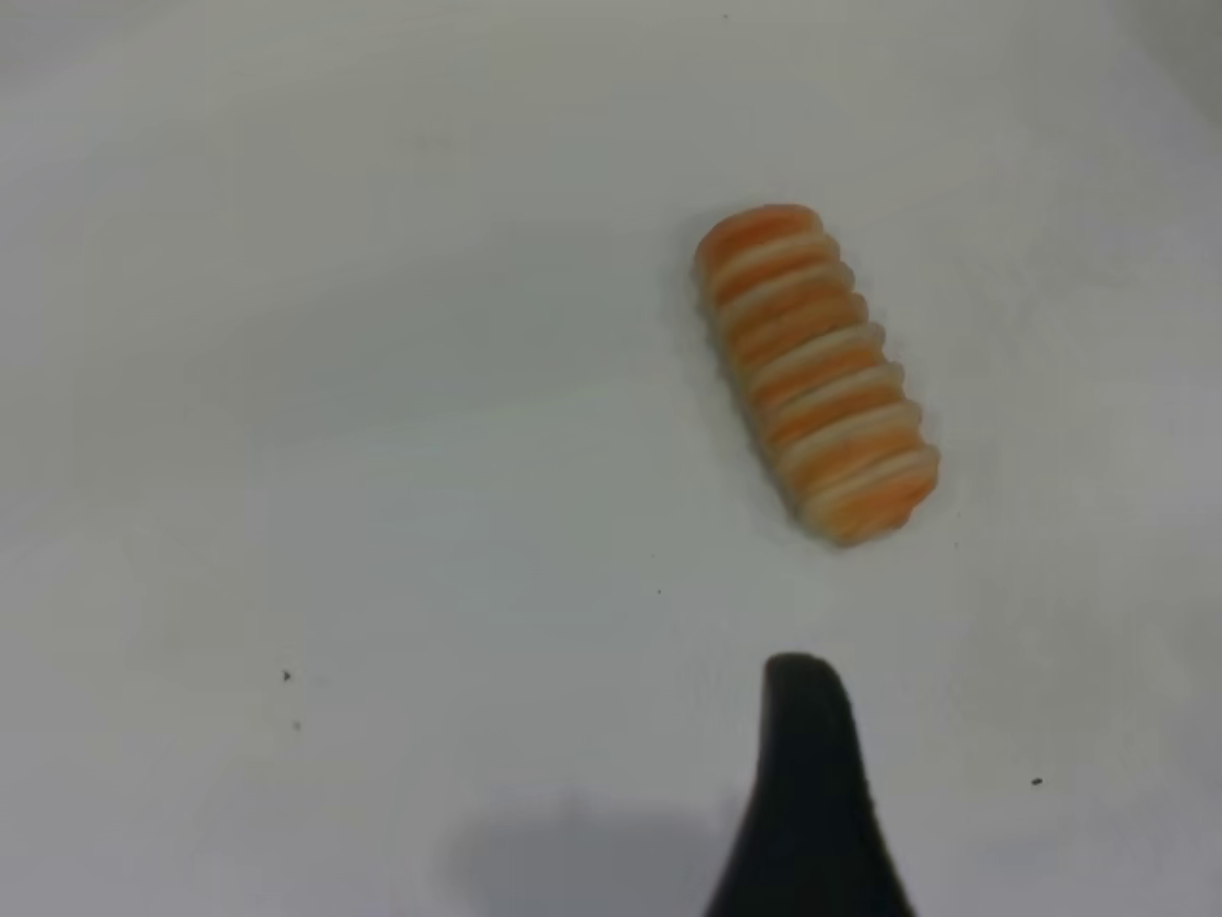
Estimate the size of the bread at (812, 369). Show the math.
Real size ~ 14.5 cm
Opposite edges: (739, 215), (888, 529)
Apparent size = sqrt((888 - 739)**2 + (529 - 215)**2) = 348 px
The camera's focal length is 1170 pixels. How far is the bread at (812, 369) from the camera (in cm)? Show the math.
Depth = focal length * real size / apparent size = 1170 * 14.5 / 348 = 48.8 cm
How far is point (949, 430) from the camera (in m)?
0.496
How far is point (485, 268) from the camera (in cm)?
52.0
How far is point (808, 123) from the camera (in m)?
0.538
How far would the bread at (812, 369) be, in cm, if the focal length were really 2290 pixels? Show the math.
Depth = focal length * real size / apparent size = 2290 * 14.5 / 348 = 95.4 cm
